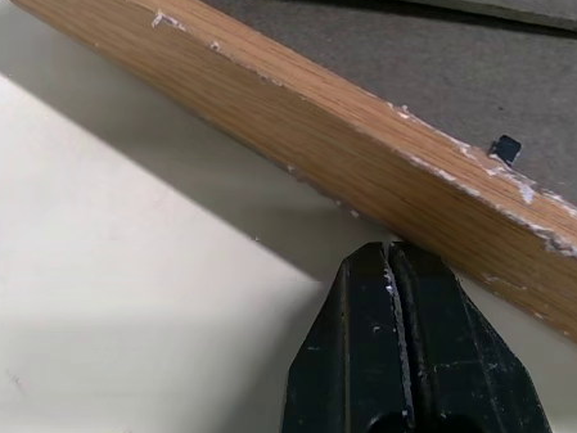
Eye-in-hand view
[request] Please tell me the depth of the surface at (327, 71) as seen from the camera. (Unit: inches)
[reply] approximately 3in
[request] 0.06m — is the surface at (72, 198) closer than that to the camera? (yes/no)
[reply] no
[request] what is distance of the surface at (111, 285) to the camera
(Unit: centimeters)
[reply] approximately 10cm
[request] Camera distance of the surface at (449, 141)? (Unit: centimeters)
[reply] approximately 8cm
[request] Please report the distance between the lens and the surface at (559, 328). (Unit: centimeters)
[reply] approximately 9cm
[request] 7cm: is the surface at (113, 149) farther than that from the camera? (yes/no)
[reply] yes
